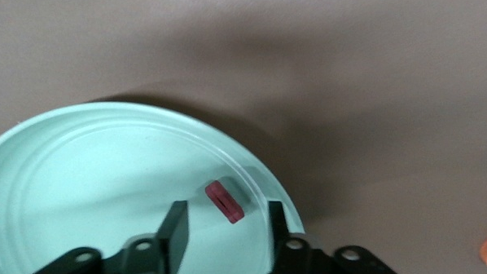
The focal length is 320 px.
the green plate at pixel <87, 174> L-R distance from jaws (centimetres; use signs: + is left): +8.1
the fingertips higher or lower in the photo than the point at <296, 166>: lower
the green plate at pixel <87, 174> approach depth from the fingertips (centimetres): 1.6
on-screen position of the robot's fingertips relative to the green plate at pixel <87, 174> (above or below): below
